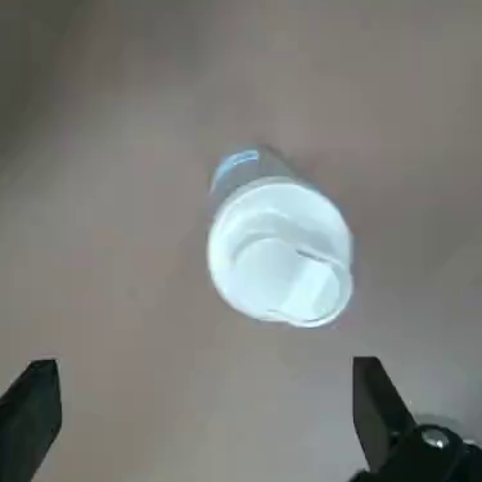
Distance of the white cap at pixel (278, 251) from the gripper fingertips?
51 mm.
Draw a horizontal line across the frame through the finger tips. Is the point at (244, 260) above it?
Yes.
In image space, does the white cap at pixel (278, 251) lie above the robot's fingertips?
Yes.
